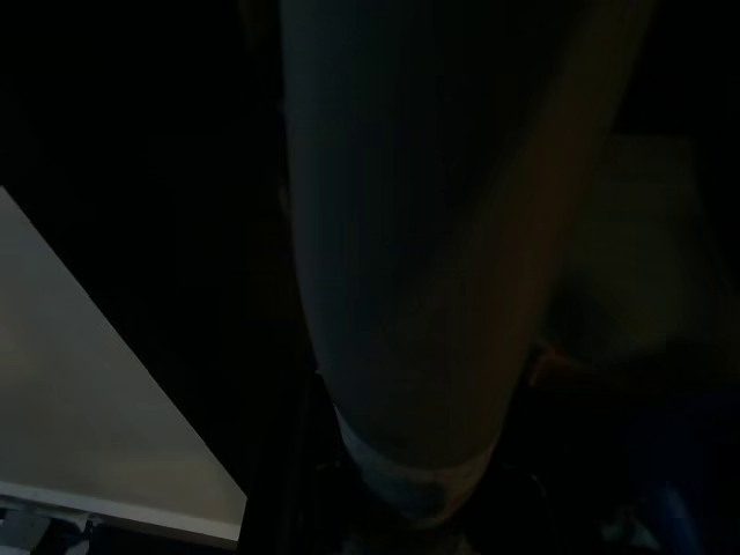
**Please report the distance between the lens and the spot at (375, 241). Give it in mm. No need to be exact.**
~51 mm

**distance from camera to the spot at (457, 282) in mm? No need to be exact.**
~51 mm

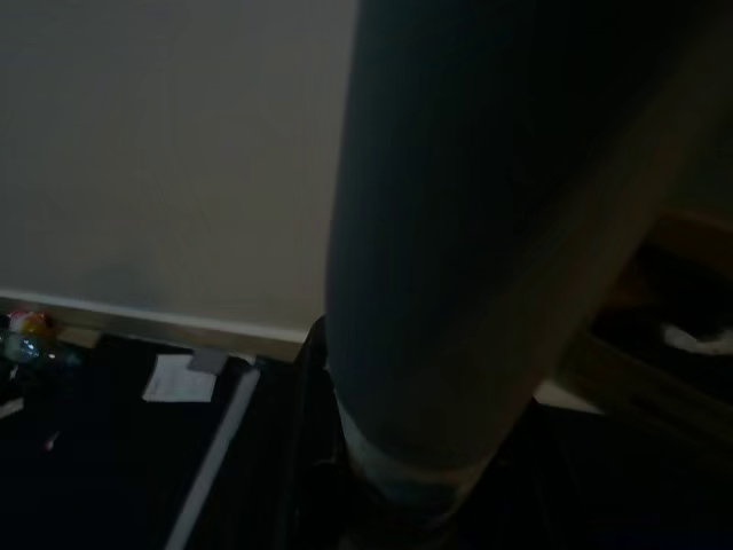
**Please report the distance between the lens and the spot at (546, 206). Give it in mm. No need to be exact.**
~46 mm

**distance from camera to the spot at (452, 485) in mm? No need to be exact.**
~66 mm

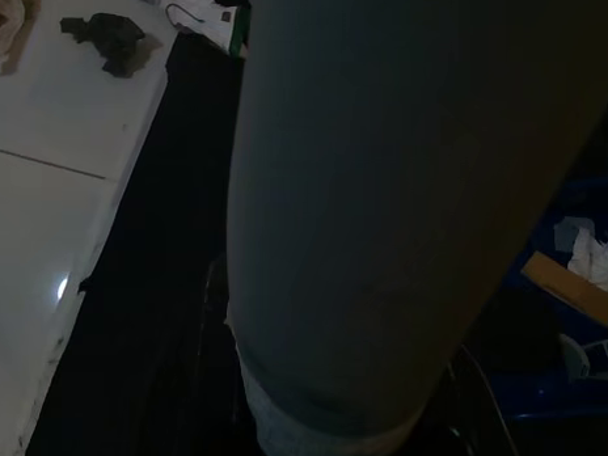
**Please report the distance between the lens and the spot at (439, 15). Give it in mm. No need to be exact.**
~54 mm

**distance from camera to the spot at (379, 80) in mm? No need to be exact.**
~60 mm

